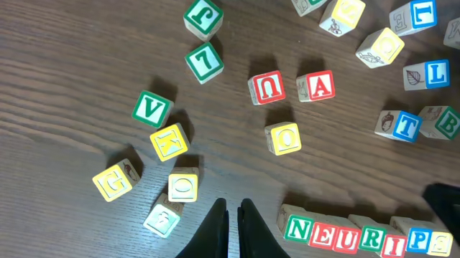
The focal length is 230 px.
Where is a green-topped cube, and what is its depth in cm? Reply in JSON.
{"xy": [205, 63], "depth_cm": 23.5}
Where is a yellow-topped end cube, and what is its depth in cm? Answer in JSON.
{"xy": [282, 132], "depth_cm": 24.8}
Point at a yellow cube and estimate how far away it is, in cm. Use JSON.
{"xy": [169, 142], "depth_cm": 23.7}
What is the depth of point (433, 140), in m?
0.302
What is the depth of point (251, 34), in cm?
26.6
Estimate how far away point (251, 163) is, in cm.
27.9
